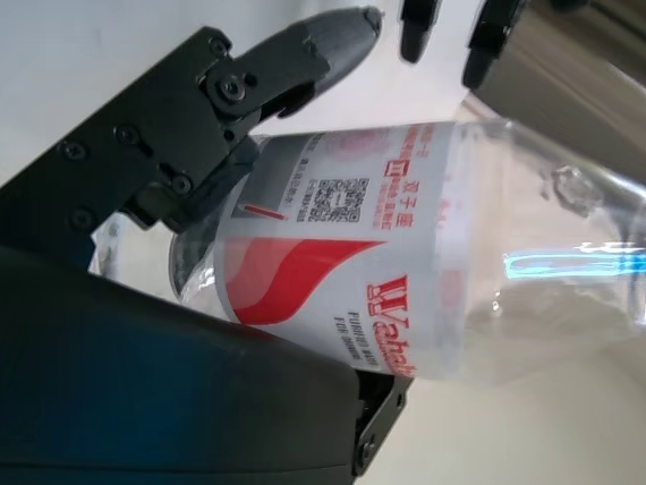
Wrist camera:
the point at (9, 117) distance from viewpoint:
0.19 meters
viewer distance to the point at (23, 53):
0.18 meters
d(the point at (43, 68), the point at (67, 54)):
0.01 meters
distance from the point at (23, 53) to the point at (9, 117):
0.03 meters
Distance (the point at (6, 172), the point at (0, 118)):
0.03 meters
